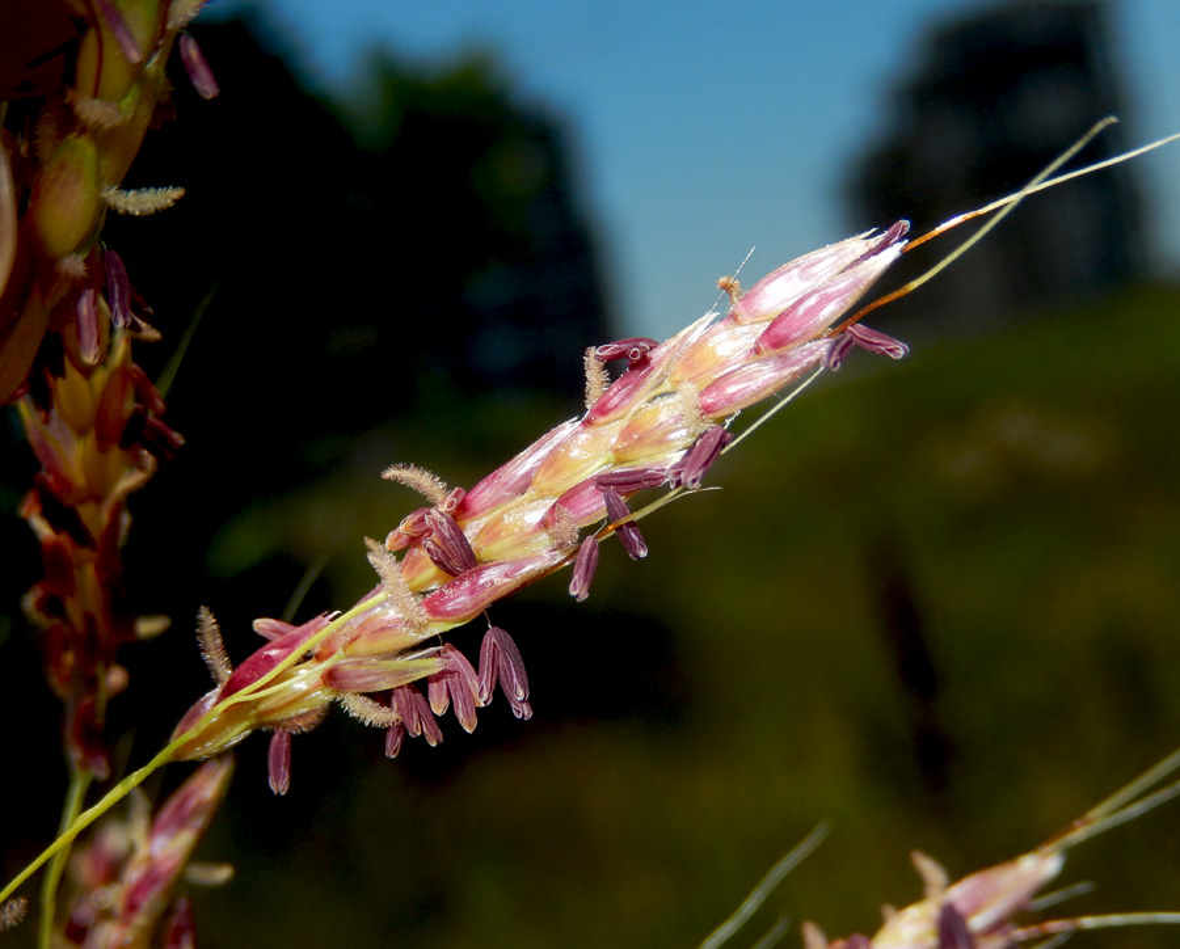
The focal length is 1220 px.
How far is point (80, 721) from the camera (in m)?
0.043
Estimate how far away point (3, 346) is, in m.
0.031
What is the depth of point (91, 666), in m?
0.042
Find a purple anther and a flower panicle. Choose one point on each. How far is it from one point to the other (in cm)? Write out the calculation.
Purple anther: pixel (504, 671), depth ≈ 3.7 cm
Flower panicle: pixel (538, 515), depth ≈ 3.3 cm
Gap in the image plane ≈ 0.5 cm
Depth gap = 3.7 - 3.3 = 0.4 cm
Total distance = √(gap in the image plane² + depth gap²) = √(0.5² + 0.4²) = 0.6 cm
